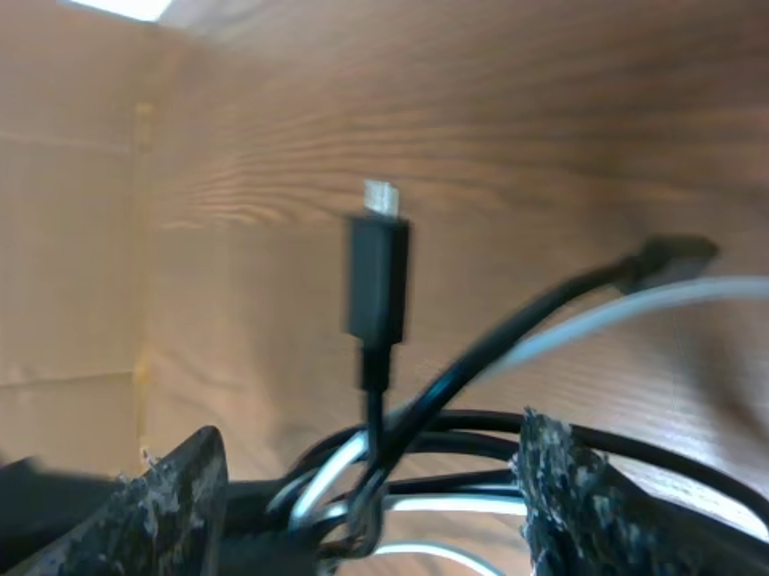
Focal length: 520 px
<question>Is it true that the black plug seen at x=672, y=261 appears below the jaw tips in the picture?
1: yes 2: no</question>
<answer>2: no</answer>
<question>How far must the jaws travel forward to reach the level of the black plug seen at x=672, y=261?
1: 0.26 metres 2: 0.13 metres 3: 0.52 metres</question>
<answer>2: 0.13 metres</answer>
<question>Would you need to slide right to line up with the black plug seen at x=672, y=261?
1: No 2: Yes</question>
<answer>2: Yes</answer>
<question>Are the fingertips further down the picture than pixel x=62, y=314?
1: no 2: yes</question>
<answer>2: yes</answer>
